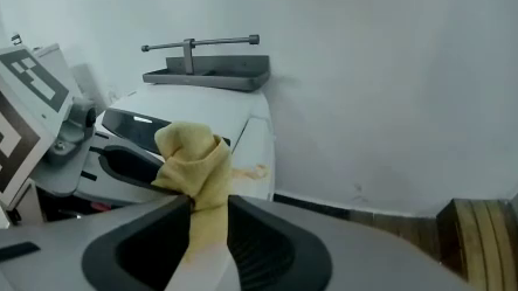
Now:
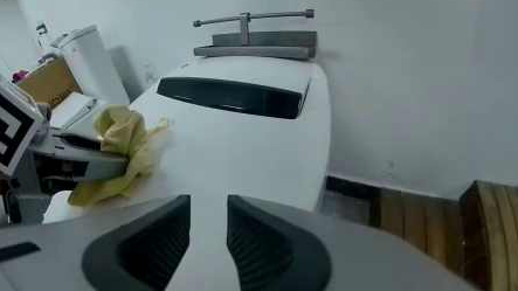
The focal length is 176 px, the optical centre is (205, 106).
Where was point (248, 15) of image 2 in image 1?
[192, 42]
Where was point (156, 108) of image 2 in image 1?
hidden
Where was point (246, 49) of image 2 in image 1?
[189, 78]
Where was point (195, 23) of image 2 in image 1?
[144, 48]
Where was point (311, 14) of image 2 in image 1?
[256, 40]
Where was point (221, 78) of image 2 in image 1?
[154, 115]
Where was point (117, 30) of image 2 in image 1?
[80, 48]
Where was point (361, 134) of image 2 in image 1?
[324, 160]
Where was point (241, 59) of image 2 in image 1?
[184, 88]
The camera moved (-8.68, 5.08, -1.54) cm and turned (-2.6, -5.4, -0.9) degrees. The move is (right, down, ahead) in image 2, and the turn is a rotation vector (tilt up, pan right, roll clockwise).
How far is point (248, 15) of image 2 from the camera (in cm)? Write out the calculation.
In image 1: (192, 42)
Lens distortion: too large to triangulate
Depth by eye ~ 35.5 cm
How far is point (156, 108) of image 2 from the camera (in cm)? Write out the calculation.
In image 1: hidden, so can't triangulate
Depth by eye ~ 35.4 cm
